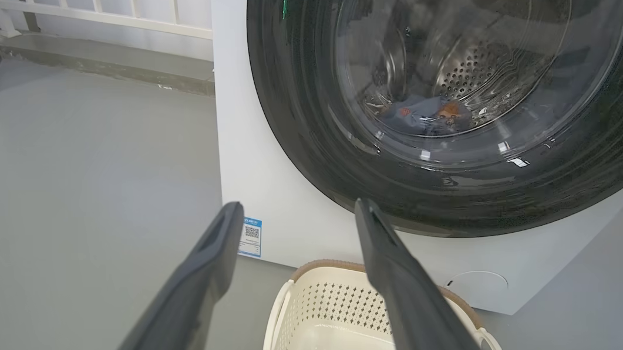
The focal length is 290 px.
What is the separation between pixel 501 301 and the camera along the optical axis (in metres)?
0.517

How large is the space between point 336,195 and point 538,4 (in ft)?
1.018

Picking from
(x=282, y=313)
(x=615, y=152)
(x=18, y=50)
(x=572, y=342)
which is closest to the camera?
(x=615, y=152)

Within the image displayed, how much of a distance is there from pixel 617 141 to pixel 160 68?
4.098ft

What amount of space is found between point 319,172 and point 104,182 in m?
0.638

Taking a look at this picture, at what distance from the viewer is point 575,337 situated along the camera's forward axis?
529 millimetres

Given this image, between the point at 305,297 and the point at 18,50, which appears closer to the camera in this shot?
the point at 305,297

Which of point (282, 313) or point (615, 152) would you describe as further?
point (282, 313)

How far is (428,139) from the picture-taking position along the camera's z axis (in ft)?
1.369

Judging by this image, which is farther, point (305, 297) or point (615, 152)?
point (305, 297)

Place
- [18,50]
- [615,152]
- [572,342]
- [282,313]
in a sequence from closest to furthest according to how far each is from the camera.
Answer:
[615,152]
[282,313]
[572,342]
[18,50]

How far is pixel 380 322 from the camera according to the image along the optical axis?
497 millimetres

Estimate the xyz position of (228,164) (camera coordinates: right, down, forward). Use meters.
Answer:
(-0.131, -0.017, 0.447)

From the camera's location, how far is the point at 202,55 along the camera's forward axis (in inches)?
43.00

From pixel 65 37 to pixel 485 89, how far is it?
5.205 ft

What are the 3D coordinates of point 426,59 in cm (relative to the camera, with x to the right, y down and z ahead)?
(14.5, -14.7, 35.4)

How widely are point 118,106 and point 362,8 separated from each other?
105.9 cm

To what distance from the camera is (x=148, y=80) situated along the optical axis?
3.707 feet

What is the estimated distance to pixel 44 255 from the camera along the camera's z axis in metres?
0.540

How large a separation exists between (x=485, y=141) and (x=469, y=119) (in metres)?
0.037

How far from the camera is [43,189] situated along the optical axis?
67.0cm

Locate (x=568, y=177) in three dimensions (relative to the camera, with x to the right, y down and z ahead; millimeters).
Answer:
(289, 3, 315)

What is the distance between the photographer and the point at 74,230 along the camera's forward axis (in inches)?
23.34
